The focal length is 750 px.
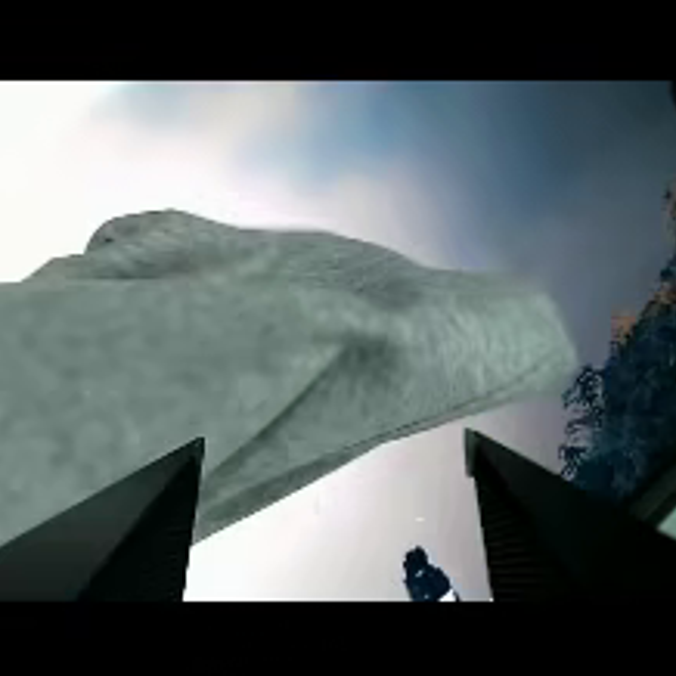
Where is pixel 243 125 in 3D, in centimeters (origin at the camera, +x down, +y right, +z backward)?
(-8.8, -3.9, -31.0)

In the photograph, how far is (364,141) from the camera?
0.332 meters

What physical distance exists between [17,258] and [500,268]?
0.213m

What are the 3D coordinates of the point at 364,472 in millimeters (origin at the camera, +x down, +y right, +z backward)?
(59, 11, -323)

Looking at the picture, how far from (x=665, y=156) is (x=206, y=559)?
1.017 feet

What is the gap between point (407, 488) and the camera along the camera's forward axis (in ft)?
1.089

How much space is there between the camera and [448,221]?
347 millimetres

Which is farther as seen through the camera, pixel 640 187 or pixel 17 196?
pixel 640 187

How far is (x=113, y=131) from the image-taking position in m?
0.289

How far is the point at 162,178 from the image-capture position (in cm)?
29.6

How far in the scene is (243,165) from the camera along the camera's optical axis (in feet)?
1.014

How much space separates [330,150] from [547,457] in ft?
0.586

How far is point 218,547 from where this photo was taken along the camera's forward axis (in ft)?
0.975

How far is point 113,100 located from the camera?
0.951 ft

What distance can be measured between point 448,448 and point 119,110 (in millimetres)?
201

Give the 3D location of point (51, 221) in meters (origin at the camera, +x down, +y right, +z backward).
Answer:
(-0.044, -0.108, -0.278)

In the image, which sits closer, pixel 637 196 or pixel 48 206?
pixel 48 206

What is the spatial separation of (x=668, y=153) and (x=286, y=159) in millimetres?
215

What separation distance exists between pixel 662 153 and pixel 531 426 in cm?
16.5

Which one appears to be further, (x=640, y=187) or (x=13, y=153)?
(x=640, y=187)

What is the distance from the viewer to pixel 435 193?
1.131 ft
